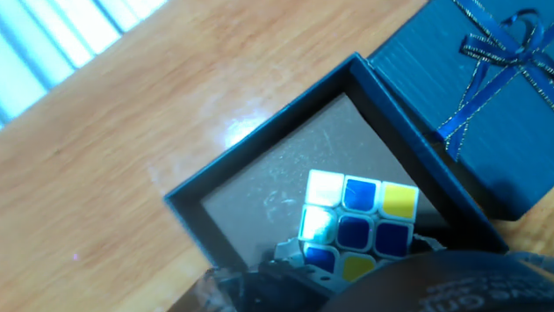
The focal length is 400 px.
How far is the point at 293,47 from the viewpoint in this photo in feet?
1.016

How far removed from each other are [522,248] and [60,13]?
399mm

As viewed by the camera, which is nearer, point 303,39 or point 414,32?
point 414,32

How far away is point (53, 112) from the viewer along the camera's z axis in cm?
31.2

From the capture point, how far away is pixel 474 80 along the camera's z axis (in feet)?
0.889

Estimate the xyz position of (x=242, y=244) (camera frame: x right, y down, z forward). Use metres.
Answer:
(-0.026, 0.067, 0.301)

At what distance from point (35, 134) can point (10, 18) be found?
95mm

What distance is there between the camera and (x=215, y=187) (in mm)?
300

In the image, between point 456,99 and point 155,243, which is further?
point 155,243

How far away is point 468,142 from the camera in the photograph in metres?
0.269

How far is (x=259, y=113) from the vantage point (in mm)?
308

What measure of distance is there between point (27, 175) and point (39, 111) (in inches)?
1.97

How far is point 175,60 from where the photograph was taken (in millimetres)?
311

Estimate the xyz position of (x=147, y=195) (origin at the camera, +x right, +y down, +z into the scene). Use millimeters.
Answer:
(-99, 30, 307)

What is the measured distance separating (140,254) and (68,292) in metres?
0.062

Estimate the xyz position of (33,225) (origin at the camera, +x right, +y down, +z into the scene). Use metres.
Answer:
(-0.186, 0.053, 0.308)

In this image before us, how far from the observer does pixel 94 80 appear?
31.2 cm

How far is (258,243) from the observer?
11.84 inches

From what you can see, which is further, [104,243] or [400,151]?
[104,243]

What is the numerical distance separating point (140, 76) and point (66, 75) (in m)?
0.058

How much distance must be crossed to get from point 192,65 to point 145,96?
0.044 metres
